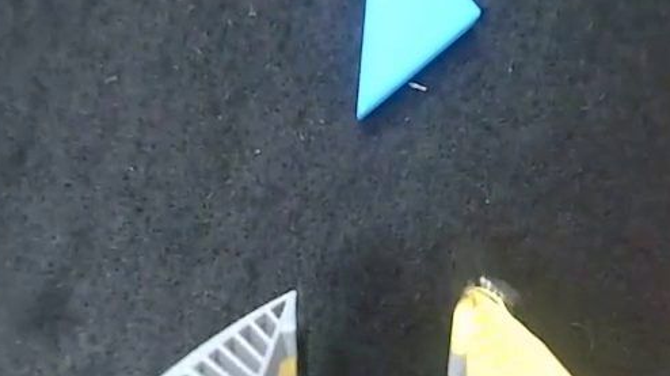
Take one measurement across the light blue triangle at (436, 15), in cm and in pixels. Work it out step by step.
Physical size ~ 2.5 cm
Endpoints: (363, 9), (478, 19)
Apparent size = sqrt((478 - 363)**2 + (19 - 9)**2) = 115 px
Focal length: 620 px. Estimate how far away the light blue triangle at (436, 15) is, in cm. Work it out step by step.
Depth = focal length * physical size / apparent size = 620 * 2.5 / 115 = 13.5 cm
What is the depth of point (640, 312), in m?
0.141
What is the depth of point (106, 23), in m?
0.145
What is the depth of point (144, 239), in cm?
14.5
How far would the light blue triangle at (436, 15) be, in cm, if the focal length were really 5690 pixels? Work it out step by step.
Depth = focal length * physical size / apparent size = 5690 * 2.5 / 115 = 123.7 cm
